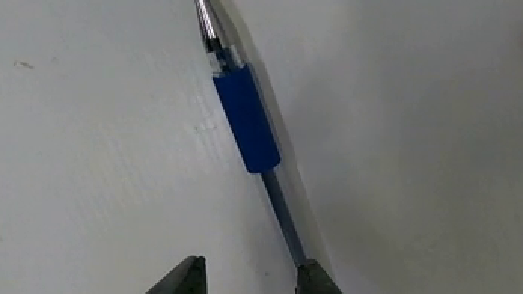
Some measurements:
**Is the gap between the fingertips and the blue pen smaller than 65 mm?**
yes

